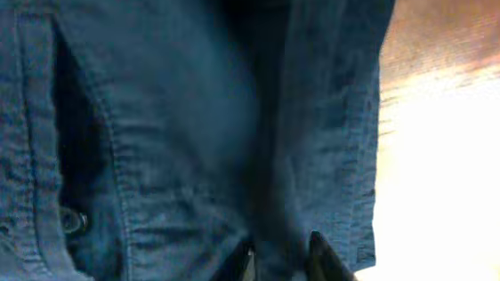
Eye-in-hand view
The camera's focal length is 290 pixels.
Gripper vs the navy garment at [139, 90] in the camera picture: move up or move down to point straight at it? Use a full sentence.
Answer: In the wrist camera frame, the gripper points at the navy garment by going up.
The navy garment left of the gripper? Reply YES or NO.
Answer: YES
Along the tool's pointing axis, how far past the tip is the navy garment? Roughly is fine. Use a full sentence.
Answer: Measured along the approach axis, the fingertips are short of the navy garment by 4 inches.
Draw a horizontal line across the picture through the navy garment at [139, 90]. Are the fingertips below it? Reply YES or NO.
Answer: YES.
